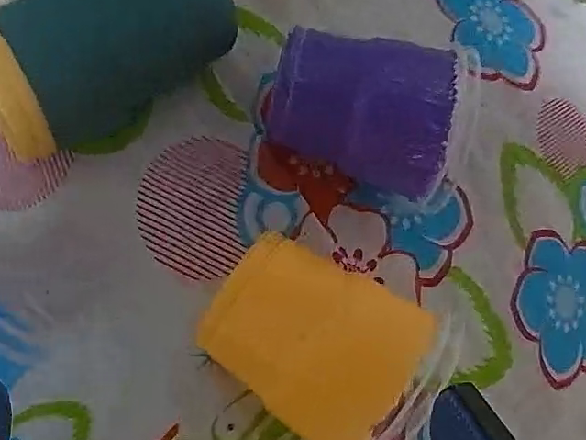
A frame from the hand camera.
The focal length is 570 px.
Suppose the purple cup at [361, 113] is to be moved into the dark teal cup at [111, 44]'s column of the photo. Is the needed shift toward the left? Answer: yes
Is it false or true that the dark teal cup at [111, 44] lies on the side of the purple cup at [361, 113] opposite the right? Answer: true
